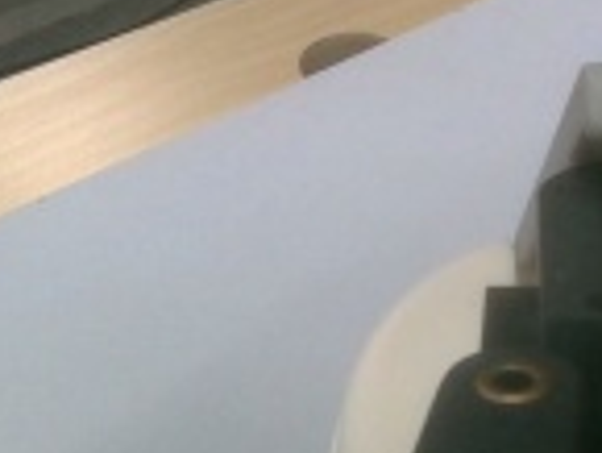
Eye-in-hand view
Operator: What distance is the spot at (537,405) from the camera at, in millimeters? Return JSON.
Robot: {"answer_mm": 68}
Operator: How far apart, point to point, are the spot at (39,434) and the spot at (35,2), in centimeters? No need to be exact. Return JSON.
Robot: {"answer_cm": 153}
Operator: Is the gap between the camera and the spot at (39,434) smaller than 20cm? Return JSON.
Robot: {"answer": false}
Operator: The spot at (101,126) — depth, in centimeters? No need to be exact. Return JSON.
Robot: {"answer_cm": 40}
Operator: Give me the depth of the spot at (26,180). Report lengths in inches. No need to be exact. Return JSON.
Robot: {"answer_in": 15}
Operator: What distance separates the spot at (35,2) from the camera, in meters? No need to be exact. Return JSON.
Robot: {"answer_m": 1.69}
